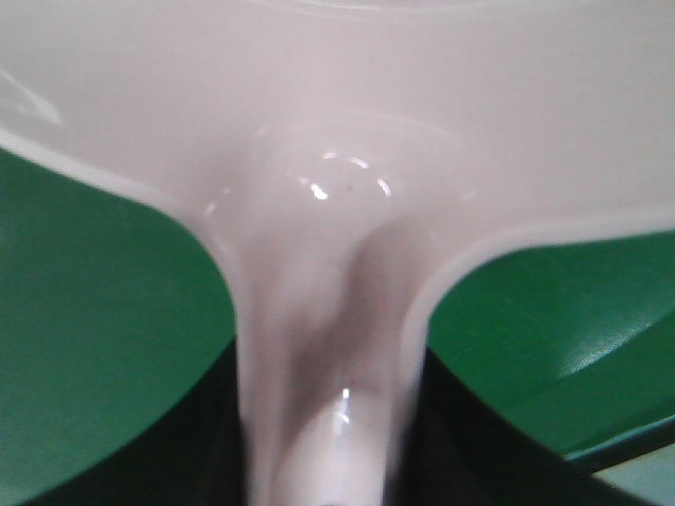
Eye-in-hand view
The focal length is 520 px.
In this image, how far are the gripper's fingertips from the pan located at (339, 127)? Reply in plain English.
The gap between the jaw tips and the pan located at (339, 127) is about 53mm.
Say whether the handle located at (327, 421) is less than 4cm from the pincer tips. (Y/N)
Y
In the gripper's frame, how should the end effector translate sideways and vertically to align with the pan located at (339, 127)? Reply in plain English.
In the gripper frame, pointing the fingers straight at the pan located at (339, 127) calls for a shift of 4mm to the right and 51mm up.
